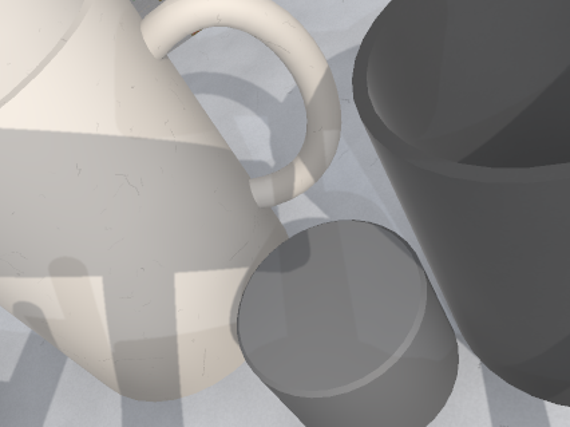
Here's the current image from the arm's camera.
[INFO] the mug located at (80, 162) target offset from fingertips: Left by 50mm / up by 16mm / forward by 60mm
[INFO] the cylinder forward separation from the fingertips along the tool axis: 54mm
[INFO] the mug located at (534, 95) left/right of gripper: Right
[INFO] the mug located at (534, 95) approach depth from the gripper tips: 90mm
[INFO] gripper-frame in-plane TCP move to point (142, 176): Left by 38mm / up by 9mm
